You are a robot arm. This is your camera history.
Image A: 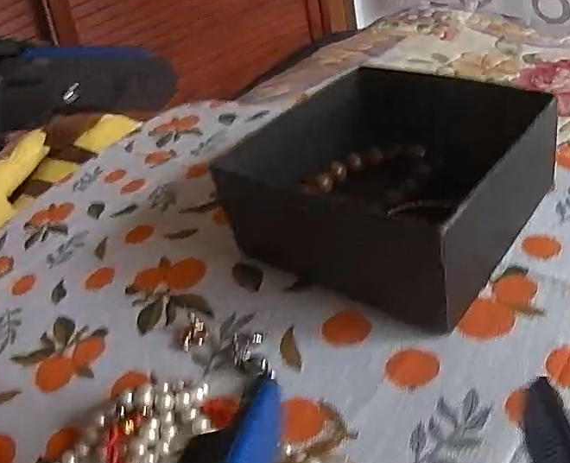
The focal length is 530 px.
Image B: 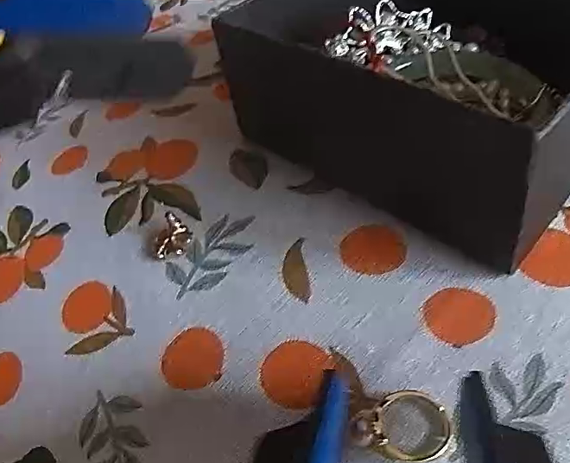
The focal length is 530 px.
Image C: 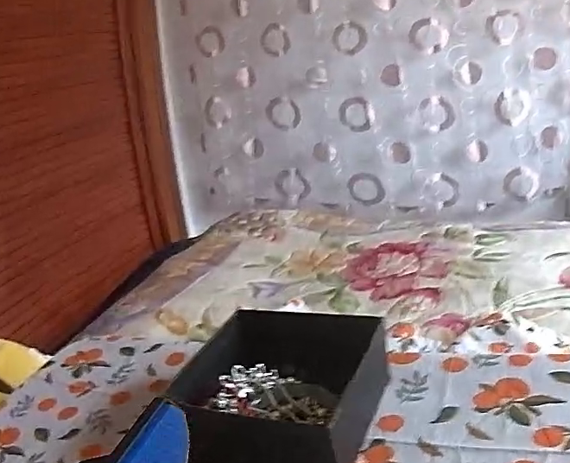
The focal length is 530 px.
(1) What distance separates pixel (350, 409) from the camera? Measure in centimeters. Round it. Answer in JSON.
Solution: {"result_cm": 31}
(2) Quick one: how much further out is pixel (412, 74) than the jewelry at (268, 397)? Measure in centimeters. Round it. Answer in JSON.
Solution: {"result_cm": 167}
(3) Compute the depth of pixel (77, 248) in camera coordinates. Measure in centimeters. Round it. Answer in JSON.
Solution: {"result_cm": 122}
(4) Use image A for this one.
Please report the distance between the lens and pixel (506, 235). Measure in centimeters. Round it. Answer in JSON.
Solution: {"result_cm": 23}
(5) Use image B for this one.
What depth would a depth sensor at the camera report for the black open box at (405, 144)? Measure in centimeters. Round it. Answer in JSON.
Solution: {"result_cm": 15}
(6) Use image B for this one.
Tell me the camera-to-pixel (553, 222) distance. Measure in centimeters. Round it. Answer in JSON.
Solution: {"result_cm": 16}
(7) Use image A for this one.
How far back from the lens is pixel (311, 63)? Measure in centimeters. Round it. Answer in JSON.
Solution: {"result_cm": 114}
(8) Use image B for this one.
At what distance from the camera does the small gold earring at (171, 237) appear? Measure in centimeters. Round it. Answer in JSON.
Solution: {"result_cm": 19}
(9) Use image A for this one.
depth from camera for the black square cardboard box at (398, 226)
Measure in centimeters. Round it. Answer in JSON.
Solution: {"result_cm": 19}
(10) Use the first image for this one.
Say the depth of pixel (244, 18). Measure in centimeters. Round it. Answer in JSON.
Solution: {"result_cm": 118}
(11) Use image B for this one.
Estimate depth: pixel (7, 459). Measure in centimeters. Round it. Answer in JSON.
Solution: {"result_cm": 14}
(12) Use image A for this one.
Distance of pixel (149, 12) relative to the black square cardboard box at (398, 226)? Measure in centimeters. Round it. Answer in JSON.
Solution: {"result_cm": 96}
